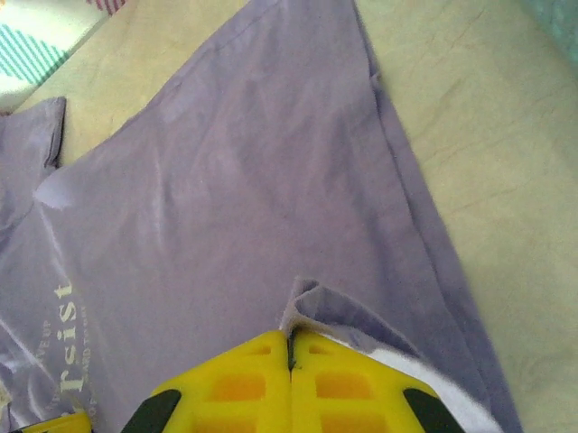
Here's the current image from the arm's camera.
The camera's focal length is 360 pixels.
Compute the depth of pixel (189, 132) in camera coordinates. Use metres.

0.324 m

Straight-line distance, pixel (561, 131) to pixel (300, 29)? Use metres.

0.184 m

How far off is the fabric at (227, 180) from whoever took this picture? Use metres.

0.297 m

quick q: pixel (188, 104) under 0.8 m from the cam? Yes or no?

Yes

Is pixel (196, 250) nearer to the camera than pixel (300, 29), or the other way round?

Pixel (300, 29)

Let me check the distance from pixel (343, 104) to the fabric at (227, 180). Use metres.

0.114 m

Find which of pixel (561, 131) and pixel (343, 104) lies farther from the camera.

Pixel (343, 104)

